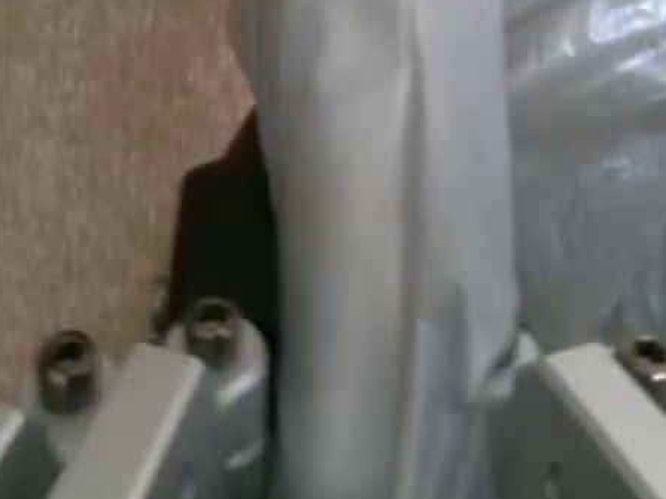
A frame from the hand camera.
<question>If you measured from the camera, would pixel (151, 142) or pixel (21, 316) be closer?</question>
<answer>Pixel (21, 316)</answer>
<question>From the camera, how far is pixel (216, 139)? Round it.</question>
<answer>40 cm</answer>
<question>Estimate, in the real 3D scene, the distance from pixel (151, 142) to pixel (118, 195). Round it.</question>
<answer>3 cm</answer>
